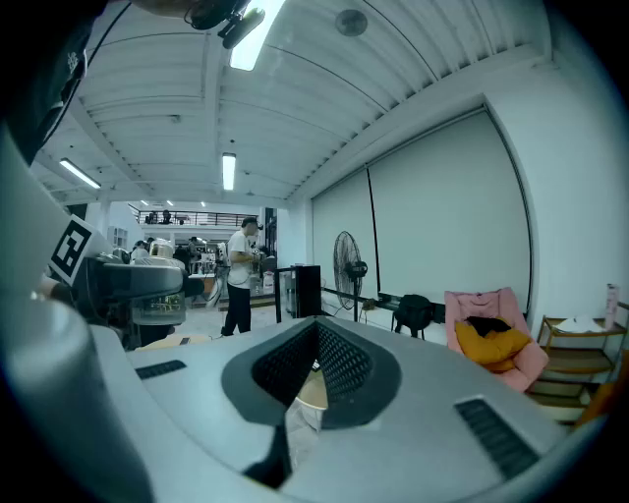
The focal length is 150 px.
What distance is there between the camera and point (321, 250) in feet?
10.51

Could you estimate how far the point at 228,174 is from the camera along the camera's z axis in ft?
6.65

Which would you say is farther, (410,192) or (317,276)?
(317,276)

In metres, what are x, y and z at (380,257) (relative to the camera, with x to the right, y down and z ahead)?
(0.869, 0.166, 1.992)

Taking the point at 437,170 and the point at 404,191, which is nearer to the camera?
the point at 437,170

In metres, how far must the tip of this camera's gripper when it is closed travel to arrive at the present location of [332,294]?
2.96

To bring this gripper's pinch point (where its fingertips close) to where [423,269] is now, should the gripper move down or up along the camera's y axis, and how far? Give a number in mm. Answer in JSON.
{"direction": "down", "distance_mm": 216}

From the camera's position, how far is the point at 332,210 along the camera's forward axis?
9.443 feet

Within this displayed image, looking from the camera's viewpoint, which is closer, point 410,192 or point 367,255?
point 410,192

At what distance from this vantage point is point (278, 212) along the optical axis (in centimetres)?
488.4

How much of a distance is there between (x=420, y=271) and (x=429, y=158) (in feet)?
4.30

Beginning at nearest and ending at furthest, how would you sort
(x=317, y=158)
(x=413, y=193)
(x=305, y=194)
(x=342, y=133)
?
(x=413, y=193)
(x=342, y=133)
(x=317, y=158)
(x=305, y=194)

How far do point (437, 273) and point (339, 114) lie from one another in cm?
219.9

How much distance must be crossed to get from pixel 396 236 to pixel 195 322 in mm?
3632

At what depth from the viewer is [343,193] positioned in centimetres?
259.2

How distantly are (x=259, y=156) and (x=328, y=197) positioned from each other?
1.53m

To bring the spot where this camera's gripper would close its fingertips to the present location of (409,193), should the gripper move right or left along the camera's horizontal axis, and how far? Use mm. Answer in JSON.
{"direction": "right", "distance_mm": 1101}

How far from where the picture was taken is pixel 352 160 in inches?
80.81

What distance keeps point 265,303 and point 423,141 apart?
13.588 feet

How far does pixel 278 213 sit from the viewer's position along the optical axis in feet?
16.04

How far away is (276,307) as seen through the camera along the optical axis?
5.606ft

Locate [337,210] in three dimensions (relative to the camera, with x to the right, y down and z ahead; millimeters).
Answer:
(350, -674, 2754)

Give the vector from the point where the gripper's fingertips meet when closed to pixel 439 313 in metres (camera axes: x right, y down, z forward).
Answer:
(1.350, 0.703, 1.187)

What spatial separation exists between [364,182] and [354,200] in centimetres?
34.7

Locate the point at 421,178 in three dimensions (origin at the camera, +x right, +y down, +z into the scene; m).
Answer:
(1.179, -0.786, 1.428)

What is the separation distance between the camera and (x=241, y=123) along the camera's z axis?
145.1cm

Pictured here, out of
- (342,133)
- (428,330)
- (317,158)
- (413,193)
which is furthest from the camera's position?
(317,158)
